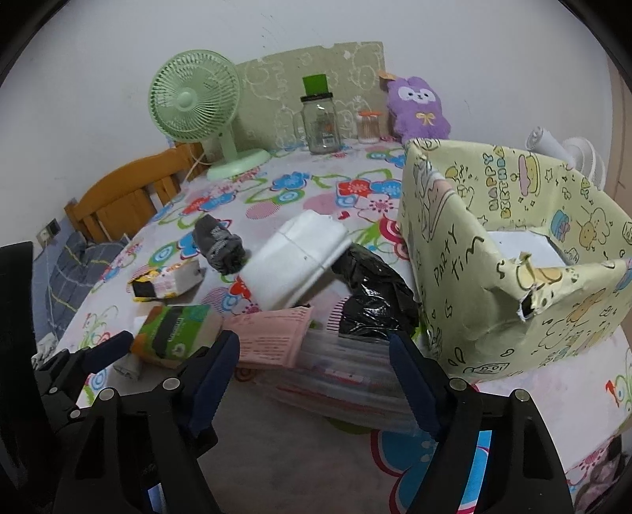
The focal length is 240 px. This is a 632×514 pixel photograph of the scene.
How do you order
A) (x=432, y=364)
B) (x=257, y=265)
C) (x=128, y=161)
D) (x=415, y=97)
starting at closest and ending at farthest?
1. (x=432, y=364)
2. (x=257, y=265)
3. (x=415, y=97)
4. (x=128, y=161)

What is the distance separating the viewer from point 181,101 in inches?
13.36

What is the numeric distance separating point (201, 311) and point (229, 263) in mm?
70

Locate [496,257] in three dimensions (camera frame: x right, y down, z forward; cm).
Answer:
(5.7, -0.4, 6.1)

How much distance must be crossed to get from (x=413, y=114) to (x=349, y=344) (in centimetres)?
52.1

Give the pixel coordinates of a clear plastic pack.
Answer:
[344, 376]

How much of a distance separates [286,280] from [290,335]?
5.5cm

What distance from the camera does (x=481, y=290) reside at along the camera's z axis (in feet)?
0.224

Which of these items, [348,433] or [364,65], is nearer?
[348,433]

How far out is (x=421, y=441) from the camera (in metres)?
0.101

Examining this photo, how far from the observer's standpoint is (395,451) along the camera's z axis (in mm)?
101

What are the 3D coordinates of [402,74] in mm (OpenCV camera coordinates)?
(230, -513, 449)

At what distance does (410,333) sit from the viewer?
0.140 m

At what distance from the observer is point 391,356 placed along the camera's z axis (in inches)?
4.07

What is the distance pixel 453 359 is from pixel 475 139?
739mm

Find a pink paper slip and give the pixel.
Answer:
(273, 336)

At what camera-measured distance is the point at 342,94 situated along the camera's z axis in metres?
0.515

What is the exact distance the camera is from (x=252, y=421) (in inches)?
5.04

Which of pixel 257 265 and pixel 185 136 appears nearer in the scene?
pixel 257 265
